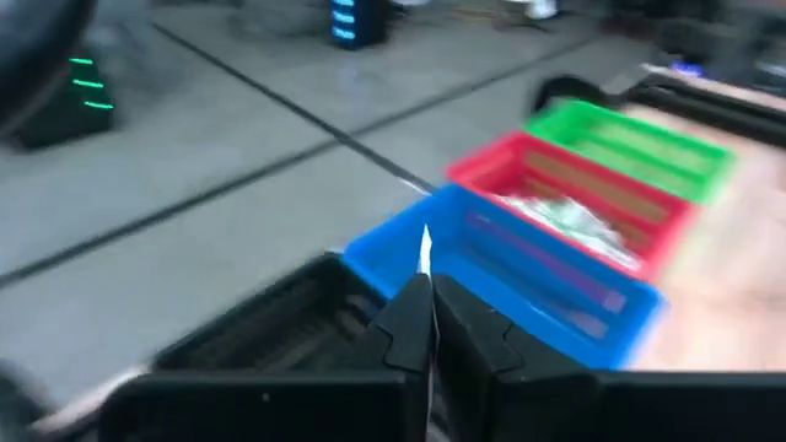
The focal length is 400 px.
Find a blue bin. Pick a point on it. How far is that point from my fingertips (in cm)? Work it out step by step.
Where the fingertips would meet: at (432, 294), depth ≈ 11.0 cm
Blue bin: at (580, 305), depth ≈ 25.5 cm
Forward = object depth - fingertip depth = 25.5 - 11.0 = 14.5 cm
Right of the fingertips ≈ 10.9 cm
Down from the fingertips ≈ 3.3 cm
Distance = √(forward² + right² + down²) = √(14.5² + 10.9² + 3.3²) = 18.4 cm
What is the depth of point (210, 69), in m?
3.001
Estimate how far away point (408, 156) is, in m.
2.119
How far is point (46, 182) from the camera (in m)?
1.870
